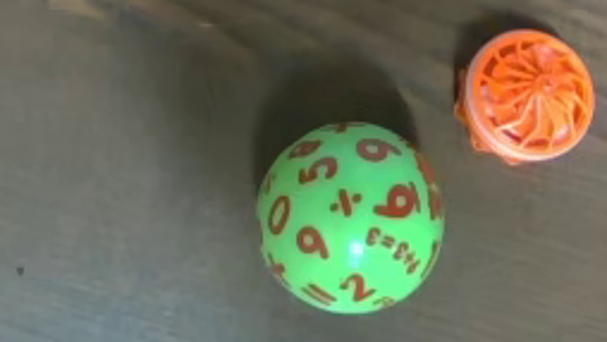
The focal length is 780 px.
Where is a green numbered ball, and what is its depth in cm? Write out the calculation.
Pixel: (347, 206)
Endpoints: (351, 123), (351, 312)
Apparent size = 312 − 123 = 189 px
Real size ≈ 6.2 cm
Depth = focal length × real size ÷ apparent size = 780 × 6.2 ÷ 189 = 25.6 cm
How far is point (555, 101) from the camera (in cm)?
30.2
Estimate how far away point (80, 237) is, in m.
0.298
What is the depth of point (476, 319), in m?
0.307
